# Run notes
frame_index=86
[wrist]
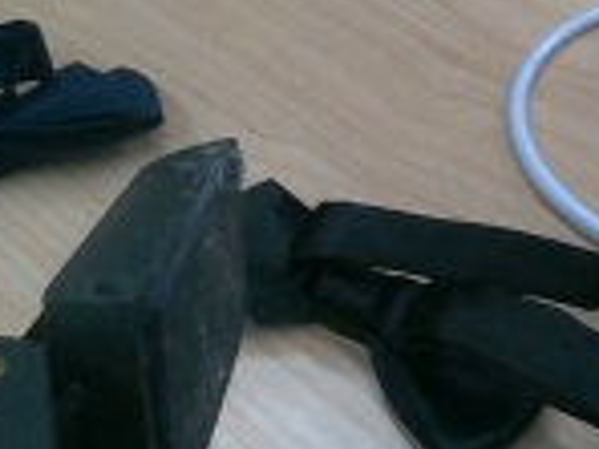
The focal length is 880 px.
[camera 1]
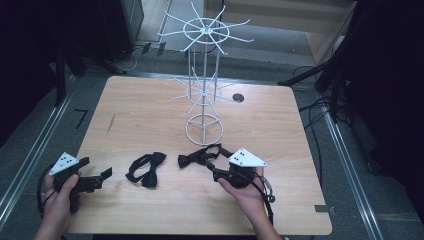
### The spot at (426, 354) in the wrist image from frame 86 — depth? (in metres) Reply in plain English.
Estimated at 0.189 meters.

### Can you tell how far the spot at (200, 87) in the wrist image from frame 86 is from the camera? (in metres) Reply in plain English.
The depth is 0.291 meters.

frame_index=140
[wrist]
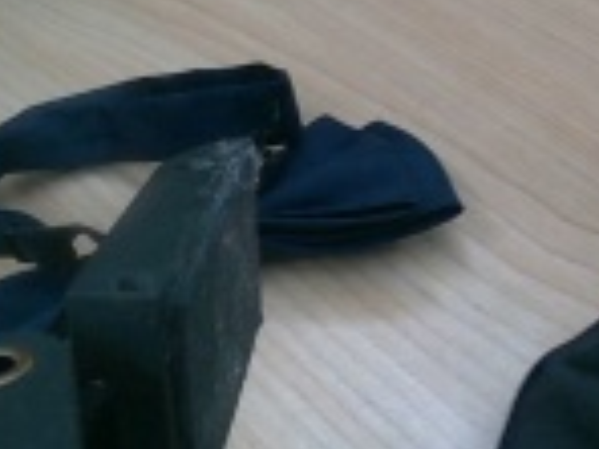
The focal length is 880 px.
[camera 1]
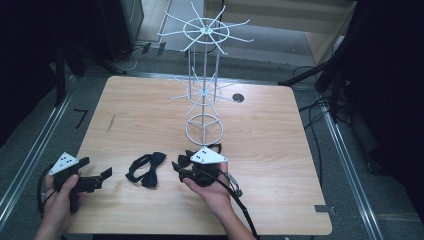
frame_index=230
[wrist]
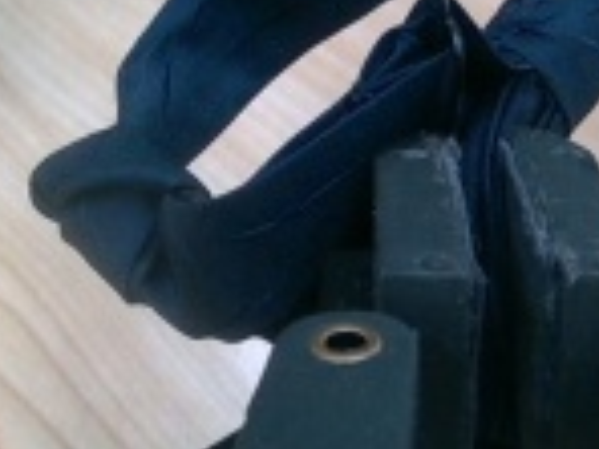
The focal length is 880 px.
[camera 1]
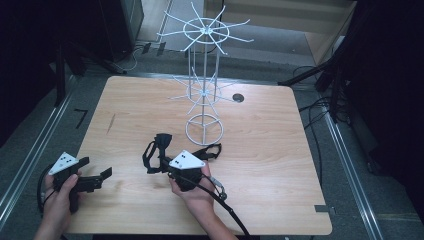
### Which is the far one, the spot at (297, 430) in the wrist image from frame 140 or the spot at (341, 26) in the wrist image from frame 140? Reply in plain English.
It's the spot at (341, 26) in the wrist image from frame 140.

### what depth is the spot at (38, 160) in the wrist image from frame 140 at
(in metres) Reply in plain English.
Its depth is about 0.237 meters.

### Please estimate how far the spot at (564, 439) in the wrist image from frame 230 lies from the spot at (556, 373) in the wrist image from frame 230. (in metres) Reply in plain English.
I'd say 0.006 meters.

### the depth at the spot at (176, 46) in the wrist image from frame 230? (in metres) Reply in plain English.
About 0.118 meters.

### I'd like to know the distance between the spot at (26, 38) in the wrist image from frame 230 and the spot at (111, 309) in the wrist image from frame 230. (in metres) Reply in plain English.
approx 0.108 meters

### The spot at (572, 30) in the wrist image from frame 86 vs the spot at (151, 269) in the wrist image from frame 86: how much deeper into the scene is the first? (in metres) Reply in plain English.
Estimated 0.206 meters.

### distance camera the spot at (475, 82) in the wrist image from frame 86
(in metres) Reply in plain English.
The camera is 0.275 meters from the spot at (475, 82) in the wrist image from frame 86.

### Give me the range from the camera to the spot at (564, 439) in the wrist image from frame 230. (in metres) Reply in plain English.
The spot at (564, 439) in the wrist image from frame 230 sits about 0.075 meters away.

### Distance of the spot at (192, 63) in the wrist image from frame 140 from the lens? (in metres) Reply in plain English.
Estimated at 0.271 meters.

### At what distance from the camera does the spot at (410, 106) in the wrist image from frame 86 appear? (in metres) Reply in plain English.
Maybe 0.270 meters.

